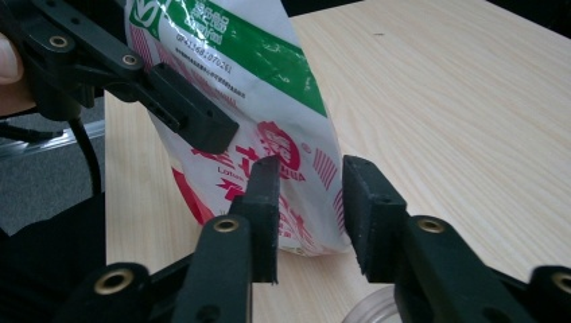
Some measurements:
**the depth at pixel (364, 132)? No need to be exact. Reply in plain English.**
Close to 30 centimeters.

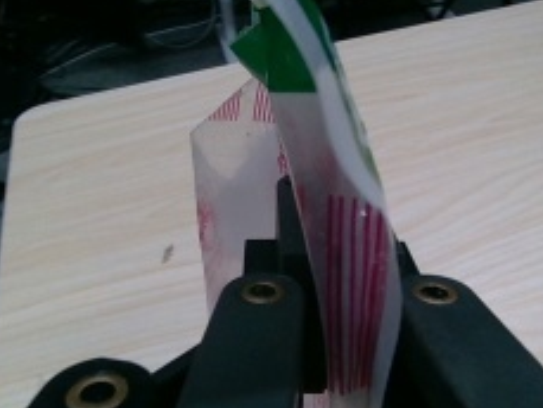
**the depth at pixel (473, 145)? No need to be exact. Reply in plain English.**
Close to 39 centimeters.

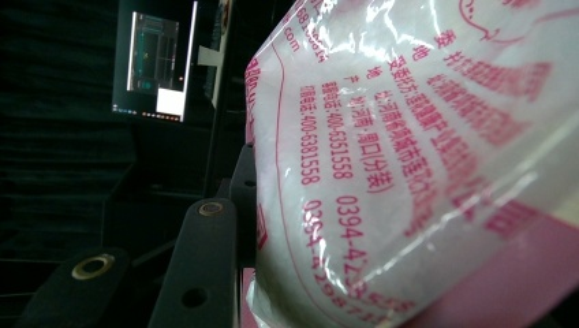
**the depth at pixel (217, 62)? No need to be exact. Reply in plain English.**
Close to 134 centimeters.

